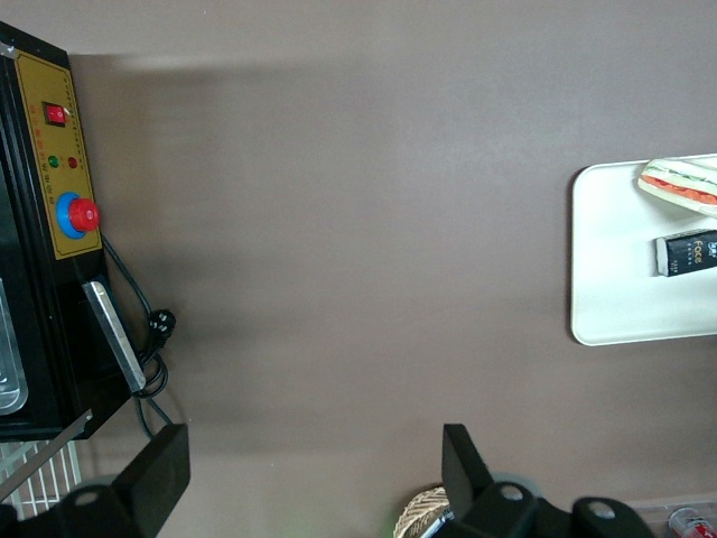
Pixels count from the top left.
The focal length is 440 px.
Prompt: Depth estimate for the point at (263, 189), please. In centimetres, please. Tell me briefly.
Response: Looking through the camera, the point at (263, 189) is about 58.4 centimetres away.

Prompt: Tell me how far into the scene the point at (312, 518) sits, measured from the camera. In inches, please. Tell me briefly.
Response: The z-distance from the camera to the point at (312, 518) is 27.1 inches.

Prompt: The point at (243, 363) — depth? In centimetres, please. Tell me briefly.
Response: Relative to the camera, the point at (243, 363) sits at a depth of 63.3 centimetres.

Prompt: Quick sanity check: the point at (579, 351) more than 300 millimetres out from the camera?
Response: yes

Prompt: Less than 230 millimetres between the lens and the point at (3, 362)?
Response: no

